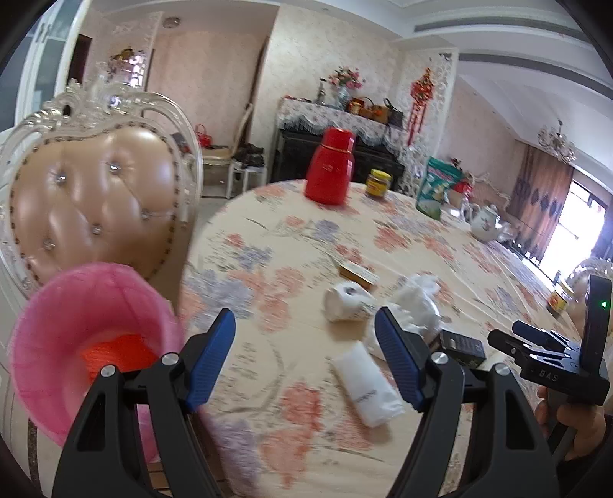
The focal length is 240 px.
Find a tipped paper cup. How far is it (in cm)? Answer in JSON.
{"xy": [345, 303], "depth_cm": 28.4}
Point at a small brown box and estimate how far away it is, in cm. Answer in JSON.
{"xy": [358, 274], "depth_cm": 39.9}
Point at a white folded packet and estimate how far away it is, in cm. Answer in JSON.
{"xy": [367, 386], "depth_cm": 19.9}
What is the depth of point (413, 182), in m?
2.524
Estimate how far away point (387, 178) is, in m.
0.860
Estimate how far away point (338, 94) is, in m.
2.284
